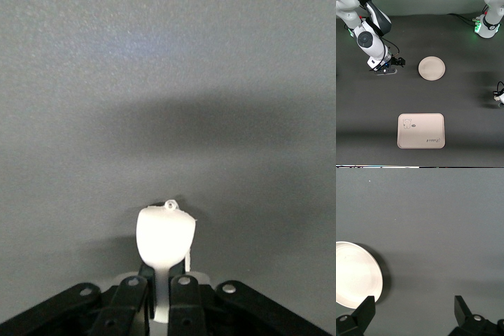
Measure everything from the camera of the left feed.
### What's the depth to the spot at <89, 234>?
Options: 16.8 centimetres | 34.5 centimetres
16.8 centimetres

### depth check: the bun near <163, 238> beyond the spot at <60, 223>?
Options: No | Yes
No

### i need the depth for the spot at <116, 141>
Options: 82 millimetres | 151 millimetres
151 millimetres

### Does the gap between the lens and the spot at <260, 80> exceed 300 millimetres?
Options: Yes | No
No

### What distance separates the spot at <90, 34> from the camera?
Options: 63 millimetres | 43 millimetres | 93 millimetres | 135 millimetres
135 millimetres

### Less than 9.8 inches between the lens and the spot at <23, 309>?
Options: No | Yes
Yes

